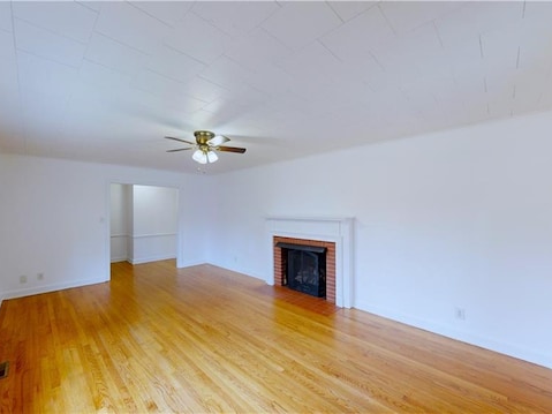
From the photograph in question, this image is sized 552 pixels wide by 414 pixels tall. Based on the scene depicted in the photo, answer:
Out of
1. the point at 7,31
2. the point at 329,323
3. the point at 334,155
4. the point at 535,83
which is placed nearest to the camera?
the point at 7,31

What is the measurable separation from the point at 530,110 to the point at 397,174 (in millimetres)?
1307

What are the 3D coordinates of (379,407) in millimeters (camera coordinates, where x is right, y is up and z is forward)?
(735, -1457, 2078)

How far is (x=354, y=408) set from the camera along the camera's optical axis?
2.04 m

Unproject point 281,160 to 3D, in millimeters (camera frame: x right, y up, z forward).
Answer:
(70, 840, 5040)

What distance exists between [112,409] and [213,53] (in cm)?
249

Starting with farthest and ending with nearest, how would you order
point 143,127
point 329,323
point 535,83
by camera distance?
point 329,323
point 143,127
point 535,83

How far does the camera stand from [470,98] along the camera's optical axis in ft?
7.81

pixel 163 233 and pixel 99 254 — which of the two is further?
pixel 163 233

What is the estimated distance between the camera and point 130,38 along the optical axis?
4.43 feet

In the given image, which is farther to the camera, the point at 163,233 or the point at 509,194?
the point at 163,233

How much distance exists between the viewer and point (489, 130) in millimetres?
3021

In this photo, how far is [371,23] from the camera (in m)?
1.37

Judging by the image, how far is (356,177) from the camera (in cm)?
408

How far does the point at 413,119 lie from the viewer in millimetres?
2857

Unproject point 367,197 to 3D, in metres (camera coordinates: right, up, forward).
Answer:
(1.24, 0.13, 3.98)

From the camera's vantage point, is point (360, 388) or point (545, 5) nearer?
point (545, 5)

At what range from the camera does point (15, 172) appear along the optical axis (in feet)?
13.0

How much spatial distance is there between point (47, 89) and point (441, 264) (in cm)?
413

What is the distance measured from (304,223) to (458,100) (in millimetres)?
2689

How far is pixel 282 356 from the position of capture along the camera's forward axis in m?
2.68

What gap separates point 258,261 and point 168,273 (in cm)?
199

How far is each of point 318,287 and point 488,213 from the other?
240 cm
